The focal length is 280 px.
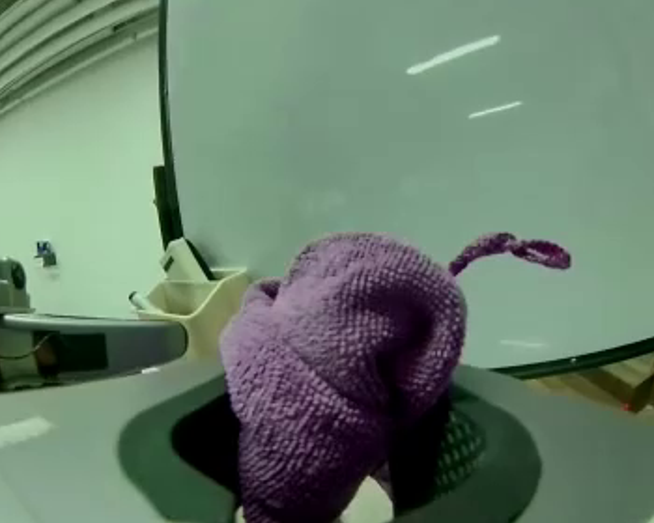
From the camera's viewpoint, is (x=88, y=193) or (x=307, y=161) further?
(x=88, y=193)

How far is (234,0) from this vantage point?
281mm

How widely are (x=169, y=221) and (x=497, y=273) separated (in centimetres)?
44.2

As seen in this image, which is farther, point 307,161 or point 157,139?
point 157,139

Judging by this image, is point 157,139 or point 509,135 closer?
point 509,135

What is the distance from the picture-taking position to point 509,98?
21.4 centimetres

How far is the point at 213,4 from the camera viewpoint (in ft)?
0.962

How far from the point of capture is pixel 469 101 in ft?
0.750

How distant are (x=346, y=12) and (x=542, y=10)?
216 millimetres

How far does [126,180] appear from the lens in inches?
64.57

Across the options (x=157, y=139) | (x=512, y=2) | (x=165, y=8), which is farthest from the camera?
(x=157, y=139)

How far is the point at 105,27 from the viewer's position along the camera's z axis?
1148 mm

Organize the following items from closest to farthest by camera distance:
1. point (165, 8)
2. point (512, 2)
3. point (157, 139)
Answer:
1. point (512, 2)
2. point (165, 8)
3. point (157, 139)

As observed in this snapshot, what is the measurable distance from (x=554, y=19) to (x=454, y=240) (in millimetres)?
258

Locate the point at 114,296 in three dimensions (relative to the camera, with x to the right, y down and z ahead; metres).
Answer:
(-1.522, 0.298, 1.788)

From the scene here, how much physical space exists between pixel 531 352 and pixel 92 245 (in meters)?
2.428

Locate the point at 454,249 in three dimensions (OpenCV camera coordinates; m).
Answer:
(0.131, -0.010, 0.275)

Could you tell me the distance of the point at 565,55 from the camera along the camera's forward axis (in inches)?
7.03

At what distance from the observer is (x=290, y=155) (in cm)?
31.0

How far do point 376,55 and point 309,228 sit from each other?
0.686ft

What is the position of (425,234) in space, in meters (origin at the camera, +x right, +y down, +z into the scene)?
(0.102, -0.026, 0.281)

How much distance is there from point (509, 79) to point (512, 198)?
120 millimetres

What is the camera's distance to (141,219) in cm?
168.5
